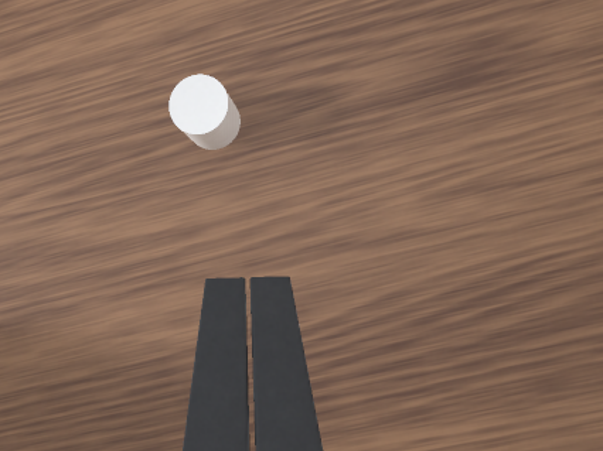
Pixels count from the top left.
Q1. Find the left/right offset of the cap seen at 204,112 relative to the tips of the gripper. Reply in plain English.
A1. 0.013 m to the left, more or less.

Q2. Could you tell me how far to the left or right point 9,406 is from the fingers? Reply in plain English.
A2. Close to 0.090 m to the left.

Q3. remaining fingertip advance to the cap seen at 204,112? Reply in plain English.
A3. 0.100 m.

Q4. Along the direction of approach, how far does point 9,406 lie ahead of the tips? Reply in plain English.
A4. Roughly 0.061 m.

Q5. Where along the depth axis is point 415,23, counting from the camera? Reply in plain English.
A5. The depth is 0.212 m.

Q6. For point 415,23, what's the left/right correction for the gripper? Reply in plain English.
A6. Should be 0.061 m to the right.

